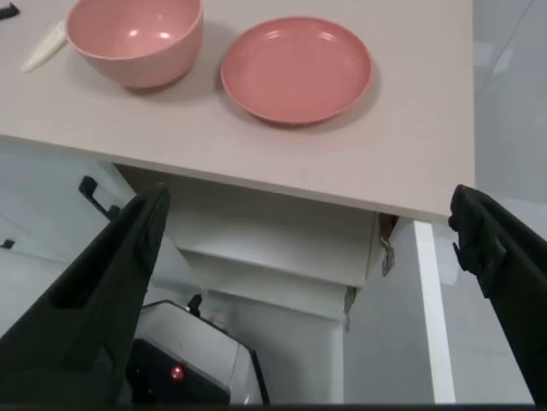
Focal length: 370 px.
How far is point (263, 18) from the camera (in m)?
0.453
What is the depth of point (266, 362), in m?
0.957
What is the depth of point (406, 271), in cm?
36.8
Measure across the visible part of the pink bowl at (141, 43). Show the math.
Physical size ≈ 12.8 cm
Edges: (71, 43), (199, 43)
Size in pixels = 199 - 71 = 128 px
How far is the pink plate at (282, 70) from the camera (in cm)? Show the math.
Physical size ≈ 16.1 cm
Edges: (221, 70), (370, 70)
Size in pixels = 370 - 221 = 149 px
Depth = focal length × physical size / size in pixels = 370 × 16.1 / 149 = 40.0 cm
